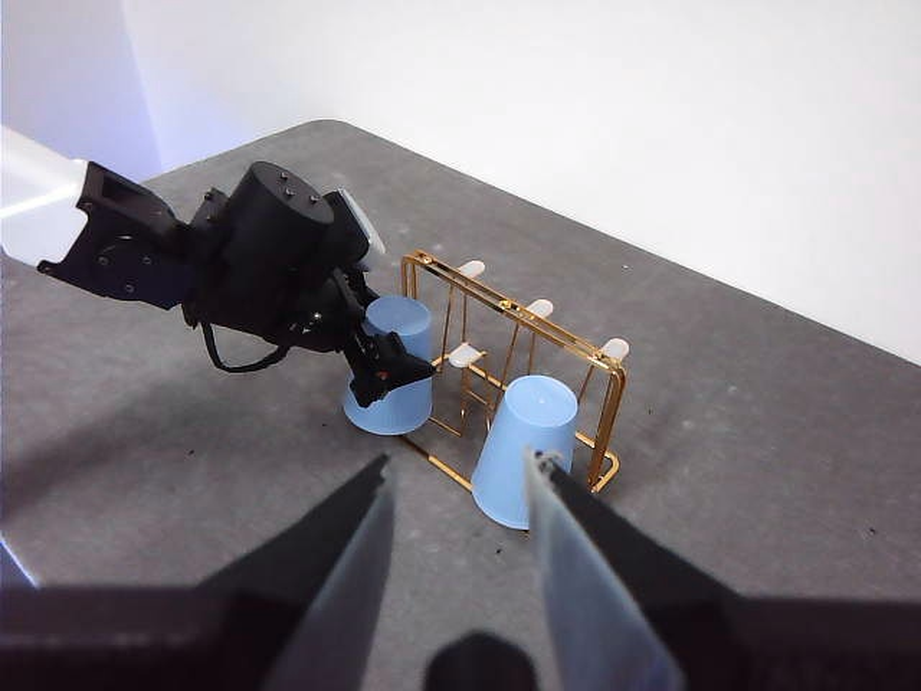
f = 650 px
Looking at the image, is the blue cup at 536,418 situated on the gripper's left or right? -> right
Along the approach axis, how far is the blue cup at 536,418 ahead of the jaws, in m? -> 0.318
